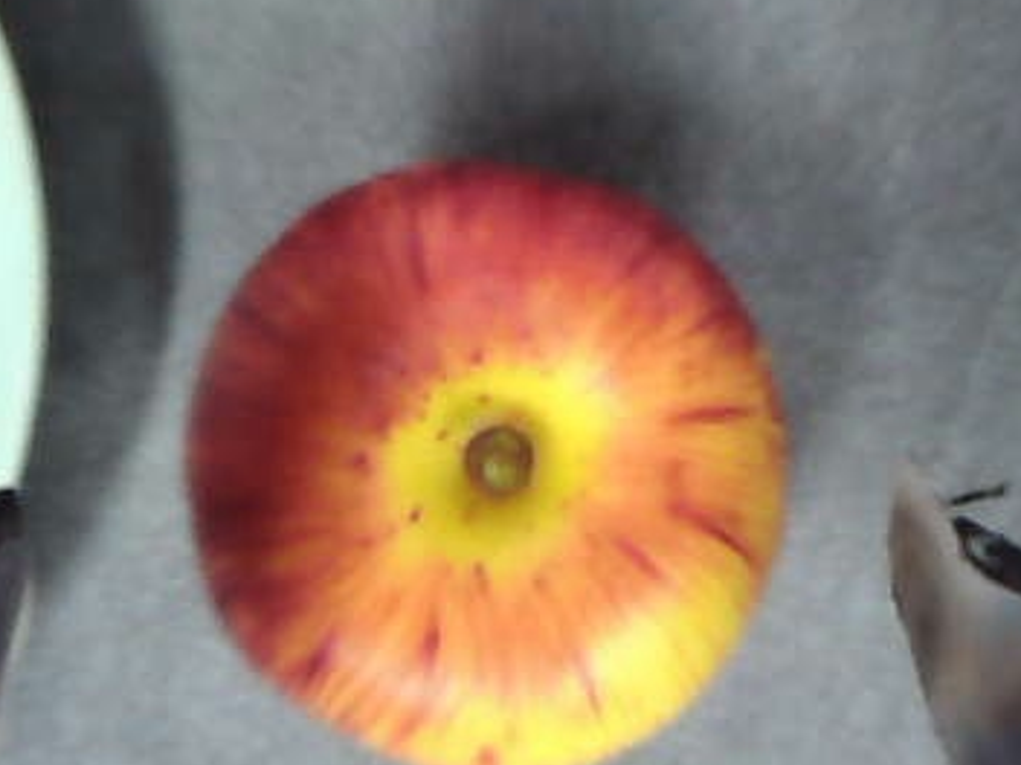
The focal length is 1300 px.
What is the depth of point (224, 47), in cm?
21.0
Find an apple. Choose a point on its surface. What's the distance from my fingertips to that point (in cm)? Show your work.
Where the fingertips would meet: at (468, 526), depth ≈ 13.4 cm
Apple: at (488, 444), depth ≈ 13.9 cm
Forward = object depth − fingertip depth = 13.9 − 13.4 = 0.5 cm
Right of the fingertips ≈ 0.2 cm
Down from the fingertips ≈ -0.8 cm
Total distance = √(forward² + right² + down²) = √(0.5² + 0.2² + (-0.8)²) = 1.0 cm
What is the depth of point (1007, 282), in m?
0.188
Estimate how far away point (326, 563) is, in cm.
13.5
